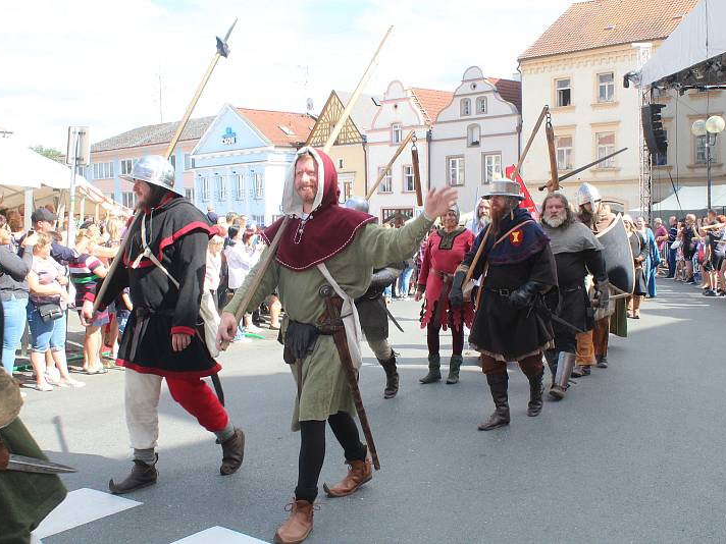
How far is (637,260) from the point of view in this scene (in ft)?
31.9

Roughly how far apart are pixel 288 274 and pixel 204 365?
867mm

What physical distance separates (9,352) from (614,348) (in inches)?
265

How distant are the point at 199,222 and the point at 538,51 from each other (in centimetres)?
3652

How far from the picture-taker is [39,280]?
7.58 meters

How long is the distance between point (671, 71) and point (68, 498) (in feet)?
41.2

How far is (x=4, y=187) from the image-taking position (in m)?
14.3

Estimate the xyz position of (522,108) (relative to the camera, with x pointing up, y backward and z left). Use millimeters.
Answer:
(8088, -38563, -7887)

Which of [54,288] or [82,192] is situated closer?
[54,288]

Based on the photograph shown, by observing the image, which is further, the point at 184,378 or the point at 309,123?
the point at 309,123

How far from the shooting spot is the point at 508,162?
39875mm

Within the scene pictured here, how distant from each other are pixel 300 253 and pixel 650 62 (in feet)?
44.2

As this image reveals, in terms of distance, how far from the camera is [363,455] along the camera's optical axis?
449cm

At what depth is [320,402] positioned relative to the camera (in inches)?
153

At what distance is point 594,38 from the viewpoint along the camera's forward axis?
3700 cm

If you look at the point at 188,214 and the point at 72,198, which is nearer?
the point at 188,214

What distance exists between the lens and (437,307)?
7.18 meters

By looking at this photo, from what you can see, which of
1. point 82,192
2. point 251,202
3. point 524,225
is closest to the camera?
point 524,225

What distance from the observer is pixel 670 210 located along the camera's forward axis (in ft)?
104

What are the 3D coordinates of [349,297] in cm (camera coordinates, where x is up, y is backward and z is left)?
(-13, -404, 7)

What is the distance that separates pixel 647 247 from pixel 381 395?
7611mm

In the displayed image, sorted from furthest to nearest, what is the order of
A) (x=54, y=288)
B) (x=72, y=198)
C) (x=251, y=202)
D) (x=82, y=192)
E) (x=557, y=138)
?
(x=251, y=202) → (x=557, y=138) → (x=82, y=192) → (x=72, y=198) → (x=54, y=288)

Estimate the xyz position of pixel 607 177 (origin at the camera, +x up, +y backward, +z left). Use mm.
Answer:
(4378, -36219, -11337)
